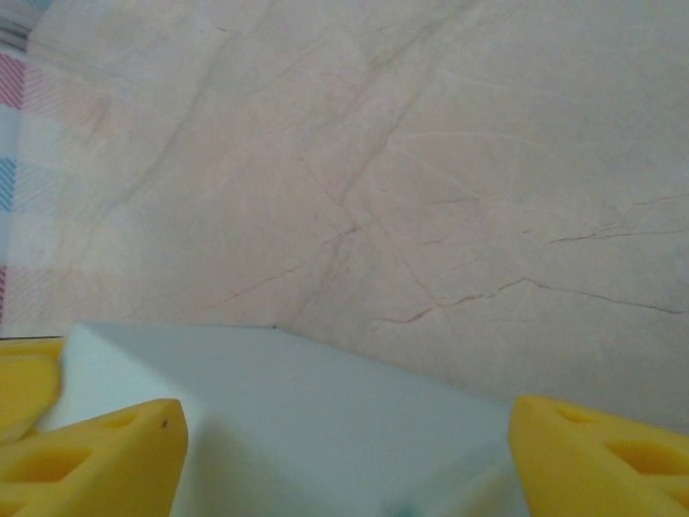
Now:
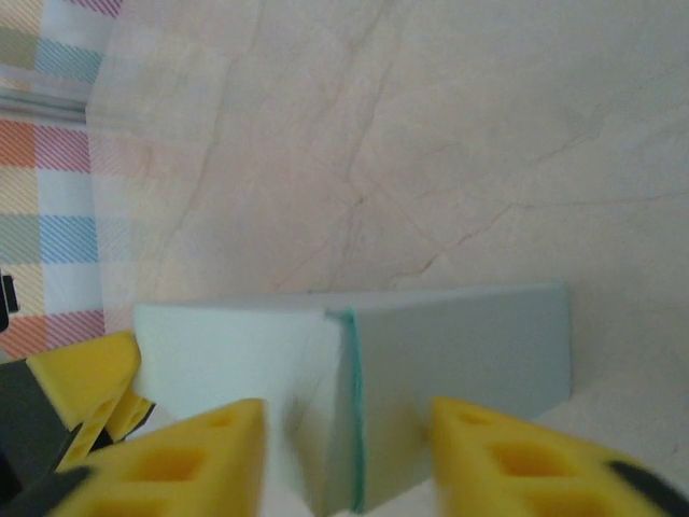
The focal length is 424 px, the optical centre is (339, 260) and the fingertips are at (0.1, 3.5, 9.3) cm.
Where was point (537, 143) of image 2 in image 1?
[565, 223]
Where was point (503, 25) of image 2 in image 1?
[550, 92]
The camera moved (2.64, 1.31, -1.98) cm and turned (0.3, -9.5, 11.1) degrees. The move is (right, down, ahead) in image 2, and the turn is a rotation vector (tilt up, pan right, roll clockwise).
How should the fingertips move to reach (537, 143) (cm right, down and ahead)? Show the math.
Match in image 1: (565, 223)
Lens distortion: small
Corrected for the turn = (565, 223) rotated by (-0.3, 9.5, -11.1) degrees = (651, 166)
Disparity in x = 651 - 537 = 114 px
Pixels from centre = 651 - 339 = 312 px
Depth = (focal length * move right - pixels from centre * move ahead) / disparity = (424 * 2.64 - 312 * (-1.98)) / 114 = (1119.36 - (-617.76)) / 114 = 1737.12 / 114 = 15.2 cm
Right of the camera = (x - centre x) * depth / focal length = (537 - 339) * 15.2 / 424 = 7.1 cm
Down from the camera = (y - centre y) * depth / focal length = (143 - 260) * 15.2 / 424 = -4.2 cm
From the fingertips = (right, down, depth) - fingertips = (7.1, -4.2, 15.2) - (0.1, 3.5, 9.3) = (7.0, -7.7, 5.9) cm
Between the fingers? no
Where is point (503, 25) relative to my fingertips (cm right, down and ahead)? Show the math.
Match in image 1: (550, 92)
Lens distortion: small
Corrected for the turn = (550, 92) rotated by (-0.3, 9.5, -11.1) degrees = (604, 30)
Disparity in x = 604 - 503 = 101 px
Pixels from centre = 604 - 339 = 265 px
Depth = (focal length * move right - pixels from centre * move ahead) / disparity = (424 * 2.64 - 265 * (-1.98)) / 101 = (1119.36 - (-524.7)) / 101 = 1644.06 / 101 = 16.3 cm
Right of the camera = (x - centre x) * depth / focal length = (503 - 339) * 16.3 / 424 = 6.3 cm
Down from the camera = (y - centre y) * depth / focal length = (25 - 260) * 16.3 / 424 = -9.0 cm
From the fingertips = (right, down, depth) - fingertips = (6.3, -9.0, 16.3) - (0.1, 3.5, 9.3) = (6.2, -12.5, 7.0) cm
Between the fingers? no
